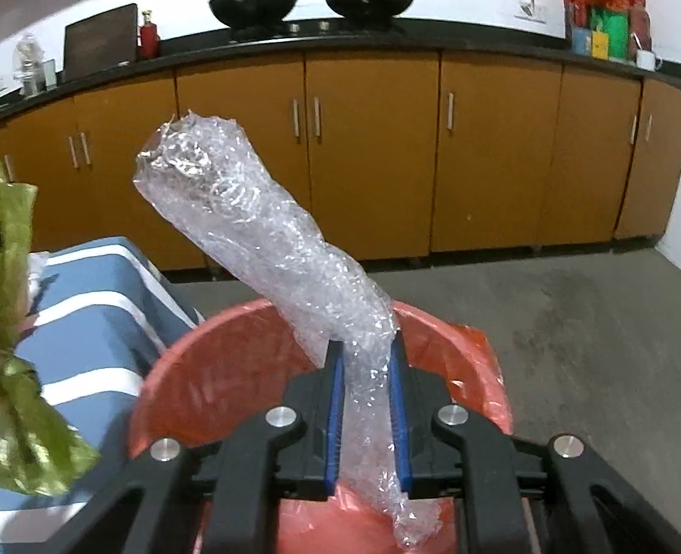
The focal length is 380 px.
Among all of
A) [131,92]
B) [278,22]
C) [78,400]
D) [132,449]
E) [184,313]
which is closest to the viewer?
[132,449]

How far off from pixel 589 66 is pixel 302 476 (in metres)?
1.337

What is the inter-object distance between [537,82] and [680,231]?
0.984 metres

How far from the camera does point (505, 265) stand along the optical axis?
1.288 m

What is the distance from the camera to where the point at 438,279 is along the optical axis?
4.110ft

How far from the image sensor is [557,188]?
1.121 metres

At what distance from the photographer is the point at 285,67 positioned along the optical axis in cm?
90.6

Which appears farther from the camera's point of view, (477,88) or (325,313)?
(477,88)

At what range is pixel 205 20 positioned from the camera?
4.065 feet

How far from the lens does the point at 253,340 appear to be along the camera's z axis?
1.195ft

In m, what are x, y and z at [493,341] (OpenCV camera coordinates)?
(0.424, 0.184, 0.986)

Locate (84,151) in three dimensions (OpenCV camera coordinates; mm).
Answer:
(-847, -390, 980)

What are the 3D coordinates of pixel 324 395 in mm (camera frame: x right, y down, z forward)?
(-4, 29, 89)

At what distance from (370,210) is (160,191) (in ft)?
3.546

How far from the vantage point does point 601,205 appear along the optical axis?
1.157 meters

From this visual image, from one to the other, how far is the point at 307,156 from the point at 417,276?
0.545m

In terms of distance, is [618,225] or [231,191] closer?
[231,191]

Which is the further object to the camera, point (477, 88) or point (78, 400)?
point (477, 88)

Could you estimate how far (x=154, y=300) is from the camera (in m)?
0.501

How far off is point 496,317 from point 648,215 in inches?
35.06

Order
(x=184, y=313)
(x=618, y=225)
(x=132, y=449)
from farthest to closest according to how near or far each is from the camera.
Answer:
(x=618, y=225) > (x=184, y=313) > (x=132, y=449)

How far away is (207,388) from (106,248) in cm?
29.4

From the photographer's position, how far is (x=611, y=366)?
830 mm
